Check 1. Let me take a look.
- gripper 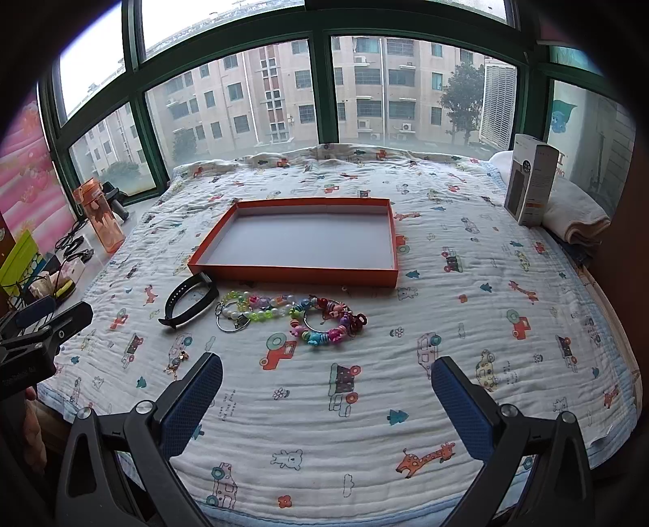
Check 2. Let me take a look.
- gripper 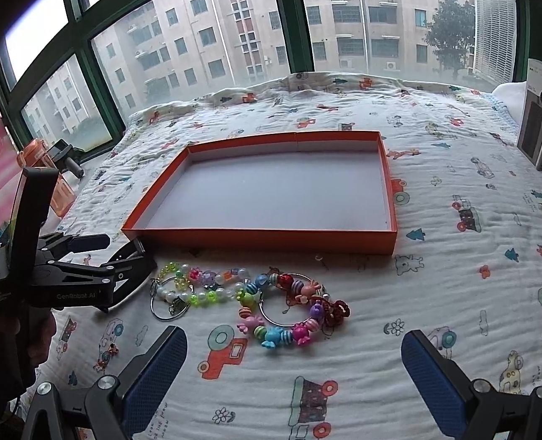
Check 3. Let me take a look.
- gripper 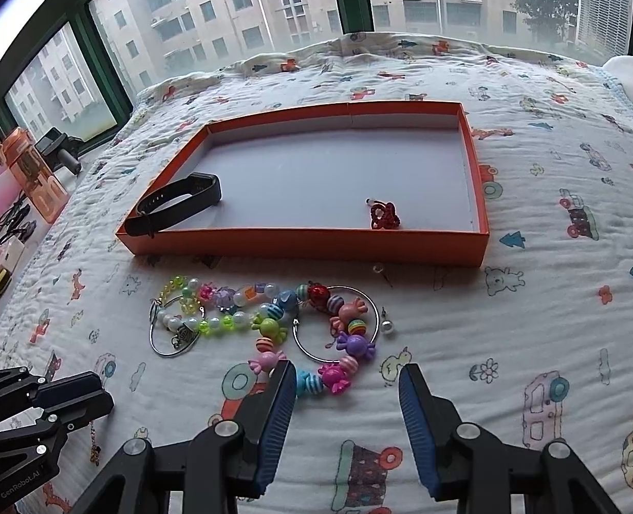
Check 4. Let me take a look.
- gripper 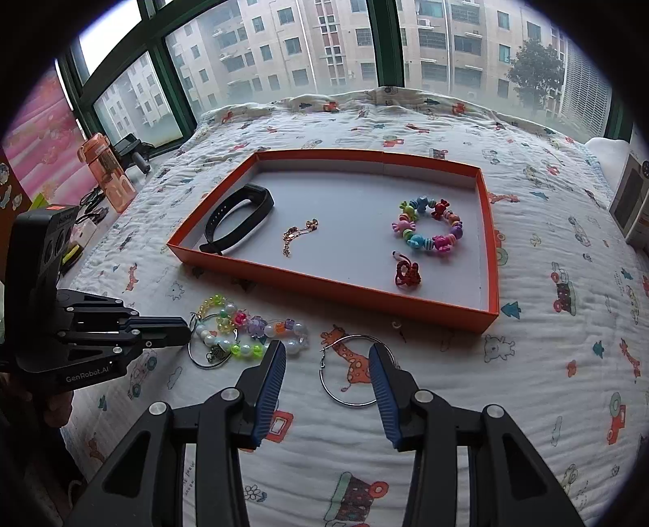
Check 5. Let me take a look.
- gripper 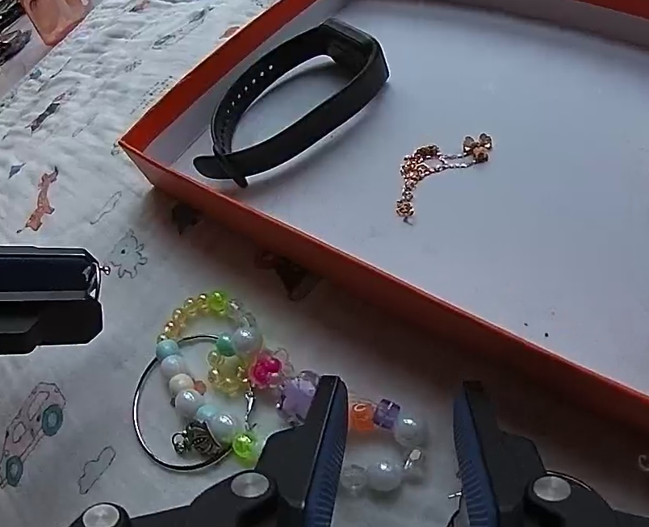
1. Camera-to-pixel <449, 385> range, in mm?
137 mm.
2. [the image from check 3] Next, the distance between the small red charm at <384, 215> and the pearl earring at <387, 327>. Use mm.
80 mm.
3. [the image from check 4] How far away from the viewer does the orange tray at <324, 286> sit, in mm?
167 mm.
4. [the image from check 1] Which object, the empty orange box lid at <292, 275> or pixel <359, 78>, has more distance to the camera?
Pixel <359, 78>.
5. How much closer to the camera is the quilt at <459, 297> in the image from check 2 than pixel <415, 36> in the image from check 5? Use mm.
81 mm.
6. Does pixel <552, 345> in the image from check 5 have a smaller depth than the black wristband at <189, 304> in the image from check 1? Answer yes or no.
Yes.
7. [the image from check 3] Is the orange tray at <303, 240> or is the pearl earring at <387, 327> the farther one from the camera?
The orange tray.
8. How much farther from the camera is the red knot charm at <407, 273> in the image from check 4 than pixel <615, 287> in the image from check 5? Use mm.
41 mm.
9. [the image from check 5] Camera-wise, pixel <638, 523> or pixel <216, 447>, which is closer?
Pixel <638, 523>.
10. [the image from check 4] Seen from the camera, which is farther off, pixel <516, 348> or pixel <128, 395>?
Pixel <128, 395>.
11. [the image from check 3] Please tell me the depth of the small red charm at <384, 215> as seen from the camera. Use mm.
207 mm.
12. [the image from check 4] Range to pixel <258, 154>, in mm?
317 mm.
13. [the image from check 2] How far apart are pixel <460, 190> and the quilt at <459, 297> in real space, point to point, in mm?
148 mm.
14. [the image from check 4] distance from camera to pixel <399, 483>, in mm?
103 mm.
